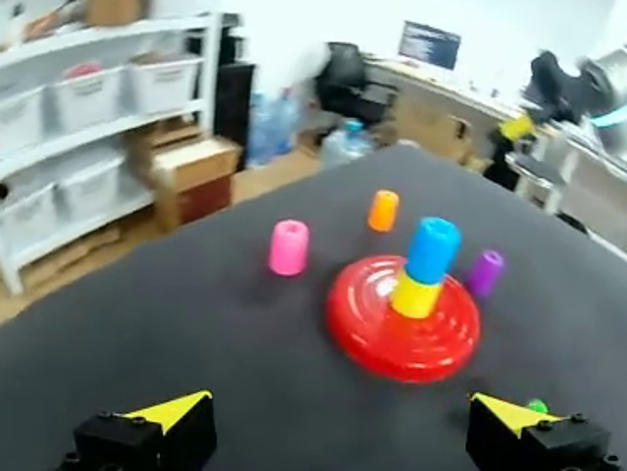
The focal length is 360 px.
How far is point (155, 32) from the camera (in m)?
1.328
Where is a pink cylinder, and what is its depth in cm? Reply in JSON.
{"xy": [289, 239], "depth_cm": 39.5}
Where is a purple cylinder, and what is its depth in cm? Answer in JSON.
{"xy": [488, 268], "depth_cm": 44.4}
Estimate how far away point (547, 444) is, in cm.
6.7
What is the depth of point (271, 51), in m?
2.148
